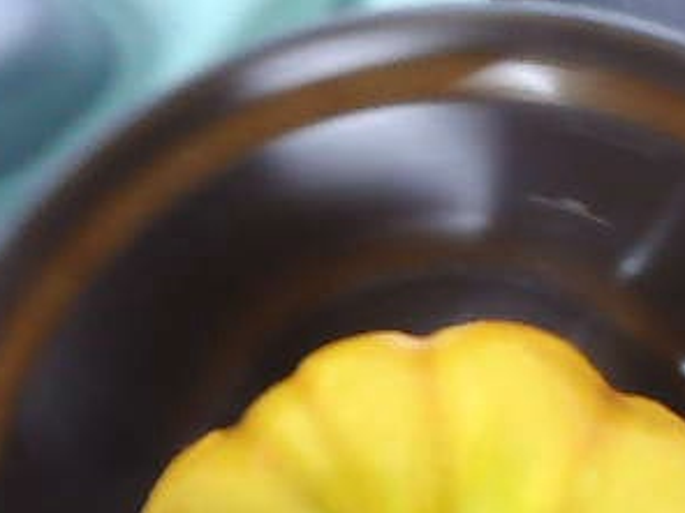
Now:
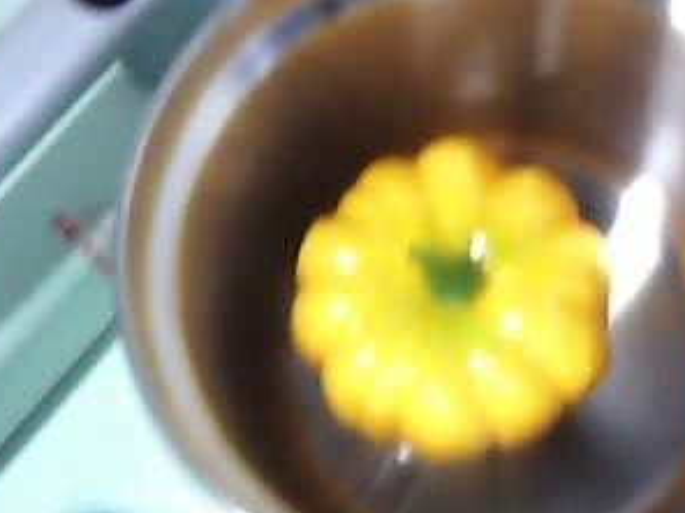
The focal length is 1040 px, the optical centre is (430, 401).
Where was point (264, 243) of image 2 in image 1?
[131, 481]
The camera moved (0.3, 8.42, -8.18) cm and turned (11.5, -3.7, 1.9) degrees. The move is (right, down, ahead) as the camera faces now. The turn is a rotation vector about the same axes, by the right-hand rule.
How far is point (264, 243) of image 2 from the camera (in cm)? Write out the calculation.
Same point in image 1: (131, 481)
Lens distortion: small
Corrected for the turn = (131, 481) rotated by (-11.5, 3.7, -1.9) degrees = (199, 703)
Shift in y = 703 - 243 = 460 px
Pixels from centre = 703 - 401 = 302 px
Depth = (focal length * move down - pixels from centre * move ahead) / shift = (1040 * 8.42 - 302 * (-8.18)) / 460 = (8756.8 - (-2470.36)) / 460 = 11227.16 / 460 = 24.4 cm
